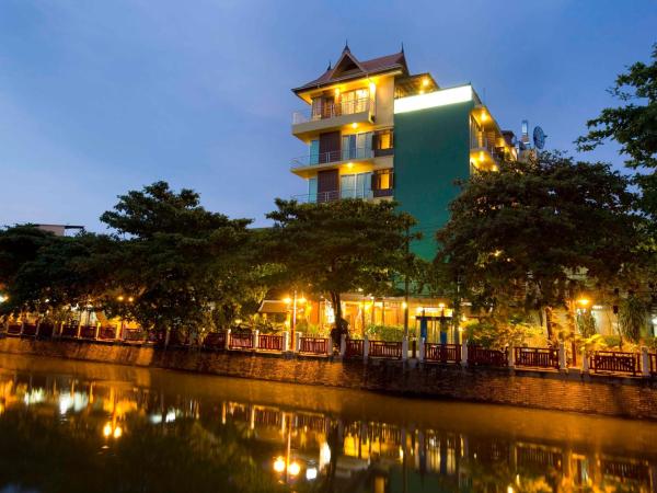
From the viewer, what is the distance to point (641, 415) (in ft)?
45.9

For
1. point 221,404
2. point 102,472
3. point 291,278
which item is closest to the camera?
point 102,472

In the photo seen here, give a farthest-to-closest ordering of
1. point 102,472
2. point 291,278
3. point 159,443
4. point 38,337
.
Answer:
point 38,337 > point 291,278 > point 159,443 > point 102,472

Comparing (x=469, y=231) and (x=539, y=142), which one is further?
(x=539, y=142)

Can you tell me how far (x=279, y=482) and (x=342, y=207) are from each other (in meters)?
13.4

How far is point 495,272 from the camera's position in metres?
16.3

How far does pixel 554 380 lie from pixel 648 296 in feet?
17.4

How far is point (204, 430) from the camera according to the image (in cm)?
1124

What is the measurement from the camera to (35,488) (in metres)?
7.16

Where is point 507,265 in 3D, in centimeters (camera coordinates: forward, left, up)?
(1625, -597, -64)

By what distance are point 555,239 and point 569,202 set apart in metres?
1.30

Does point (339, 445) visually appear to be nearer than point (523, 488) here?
No

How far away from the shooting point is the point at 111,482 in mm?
7398

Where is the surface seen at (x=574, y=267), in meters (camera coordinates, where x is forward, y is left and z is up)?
(15.48, -7.80, -0.68)

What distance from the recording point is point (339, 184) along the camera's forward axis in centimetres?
3058

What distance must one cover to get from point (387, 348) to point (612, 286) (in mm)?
7975

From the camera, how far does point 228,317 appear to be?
22859mm

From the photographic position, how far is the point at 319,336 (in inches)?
811

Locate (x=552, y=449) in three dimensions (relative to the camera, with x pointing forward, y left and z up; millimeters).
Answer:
(10484, -4815, -4368)

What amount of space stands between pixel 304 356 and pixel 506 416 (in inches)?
329

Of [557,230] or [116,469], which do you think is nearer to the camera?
[116,469]

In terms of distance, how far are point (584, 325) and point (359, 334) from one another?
10740 mm

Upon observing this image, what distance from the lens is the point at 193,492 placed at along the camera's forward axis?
722cm
